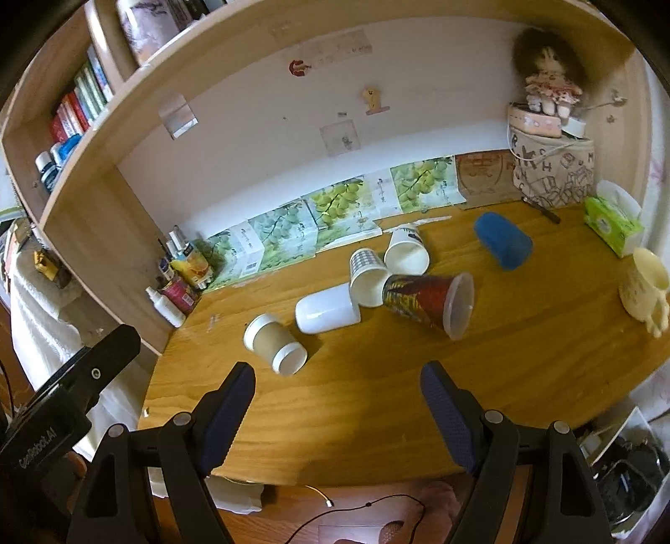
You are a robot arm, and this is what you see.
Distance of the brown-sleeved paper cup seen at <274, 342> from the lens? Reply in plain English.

Relative to the camera, the brown-sleeved paper cup seen at <274, 342> sits at a depth of 35.9 centimeters.

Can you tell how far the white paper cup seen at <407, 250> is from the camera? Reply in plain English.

From the viewpoint of this photo, the white paper cup seen at <407, 250> is 40.3 centimeters away.

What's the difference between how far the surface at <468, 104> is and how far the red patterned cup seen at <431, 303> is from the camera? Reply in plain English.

Depth-wise, the surface at <468, 104> exceeds the red patterned cup seen at <431, 303> by 9.0 centimeters.

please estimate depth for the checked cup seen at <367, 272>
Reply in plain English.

The distance from the camera to the checked cup seen at <367, 272> is 37.8 centimeters.

